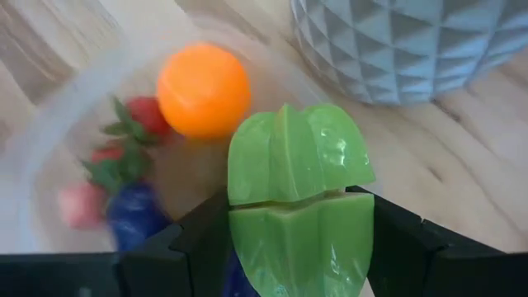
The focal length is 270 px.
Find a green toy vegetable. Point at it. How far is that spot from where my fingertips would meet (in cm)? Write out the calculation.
Where the fingertips would meet: pixel (290, 195), depth ≈ 10.9 cm
Green toy vegetable: pixel (301, 223), depth ≈ 8.0 cm
Forward = object depth - fingertip depth = 8.0 - 10.9 = -2.9 cm
Right of the fingertips ≈ 0.0 cm
Down from the fingertips ≈ 0.3 cm
Distance = √(forward² + right² + down²) = √((-2.9)² + 0.0² + 0.3²) = 2.9 cm
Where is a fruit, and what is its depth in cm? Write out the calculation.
Pixel: (204, 94)
Opposite edges: (204, 43), (204, 137)
Apparent span = 137 - 43 = 94 px
True span ≈ 4.9 cm
Depth = focal length × true span / apparent span = 270 × 4.9 / 94 = 14.1 cm
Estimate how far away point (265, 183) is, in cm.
8.9
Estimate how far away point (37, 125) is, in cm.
19.6
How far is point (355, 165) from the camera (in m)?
0.086
